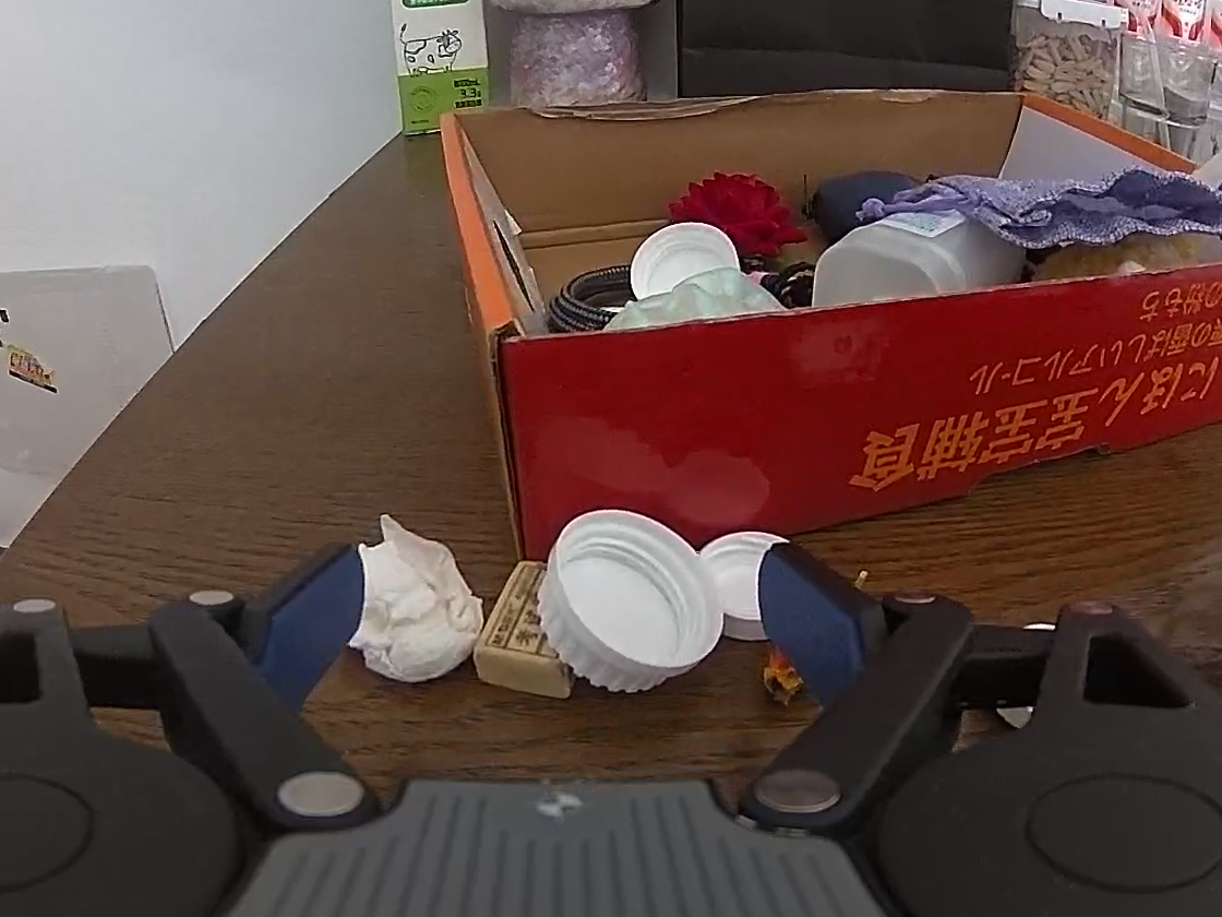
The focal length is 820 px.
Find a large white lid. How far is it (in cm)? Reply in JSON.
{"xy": [635, 614], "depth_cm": 16.3}
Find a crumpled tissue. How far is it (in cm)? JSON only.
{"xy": [417, 608], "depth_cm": 17.4}
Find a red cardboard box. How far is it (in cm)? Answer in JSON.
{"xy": [897, 390], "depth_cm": 18.7}
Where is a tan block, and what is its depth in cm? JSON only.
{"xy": [526, 630], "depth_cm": 17.4}
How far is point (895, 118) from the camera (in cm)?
39.4
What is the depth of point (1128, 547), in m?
0.19
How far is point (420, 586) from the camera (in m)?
0.18
